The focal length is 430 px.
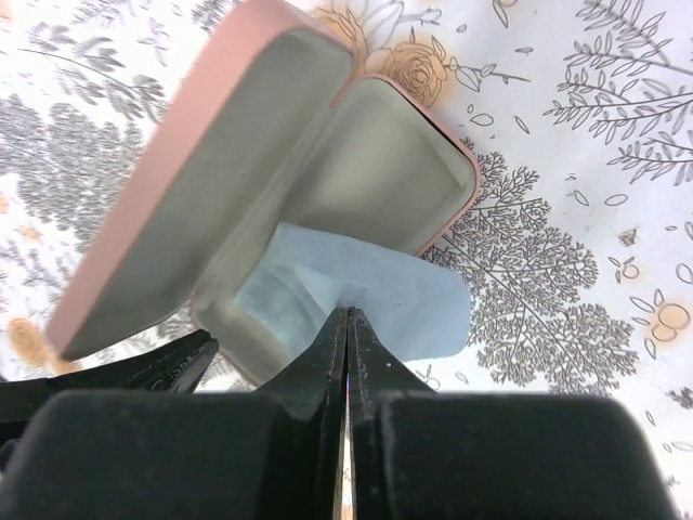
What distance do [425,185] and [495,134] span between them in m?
0.04

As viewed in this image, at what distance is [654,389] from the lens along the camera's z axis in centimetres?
17.7

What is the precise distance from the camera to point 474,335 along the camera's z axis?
19.6 cm

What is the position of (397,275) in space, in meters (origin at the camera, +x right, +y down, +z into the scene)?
(0.021, 0.005, 0.186)

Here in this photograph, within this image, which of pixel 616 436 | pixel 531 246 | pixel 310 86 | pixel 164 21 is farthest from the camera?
pixel 164 21

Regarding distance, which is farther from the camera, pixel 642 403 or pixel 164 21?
pixel 164 21

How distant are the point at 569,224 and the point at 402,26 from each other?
10.4cm

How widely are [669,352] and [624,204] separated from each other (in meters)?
0.07

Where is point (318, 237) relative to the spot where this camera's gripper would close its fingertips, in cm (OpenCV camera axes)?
(-1.2, -3.1, 3.5)

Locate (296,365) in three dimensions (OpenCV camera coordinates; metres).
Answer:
(-0.012, 0.022, 0.092)

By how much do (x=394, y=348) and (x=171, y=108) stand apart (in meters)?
0.14

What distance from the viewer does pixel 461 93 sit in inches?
6.63

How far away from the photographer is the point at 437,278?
0.19 meters

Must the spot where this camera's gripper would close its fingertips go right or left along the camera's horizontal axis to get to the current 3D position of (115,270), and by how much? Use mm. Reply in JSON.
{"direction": "left", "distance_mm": 78}

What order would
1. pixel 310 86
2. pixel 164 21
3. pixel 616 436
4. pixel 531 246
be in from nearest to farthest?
pixel 616 436 < pixel 310 86 < pixel 531 246 < pixel 164 21

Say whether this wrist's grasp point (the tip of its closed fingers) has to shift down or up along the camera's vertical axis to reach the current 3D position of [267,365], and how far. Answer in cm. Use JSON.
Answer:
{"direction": "down", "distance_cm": 3.8}

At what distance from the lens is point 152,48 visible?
209mm

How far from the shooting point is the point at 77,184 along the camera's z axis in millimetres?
252

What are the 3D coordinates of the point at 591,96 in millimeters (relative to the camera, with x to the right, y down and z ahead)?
(88, -61, 154)

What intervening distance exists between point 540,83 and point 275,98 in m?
0.10

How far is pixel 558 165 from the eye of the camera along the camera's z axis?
16.5 cm

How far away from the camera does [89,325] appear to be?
162 mm

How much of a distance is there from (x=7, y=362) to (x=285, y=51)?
36.2 centimetres

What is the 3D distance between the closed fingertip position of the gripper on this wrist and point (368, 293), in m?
0.04

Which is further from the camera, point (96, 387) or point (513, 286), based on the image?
point (513, 286)

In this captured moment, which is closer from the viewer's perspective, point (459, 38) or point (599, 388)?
point (459, 38)

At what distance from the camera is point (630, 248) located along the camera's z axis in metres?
0.16
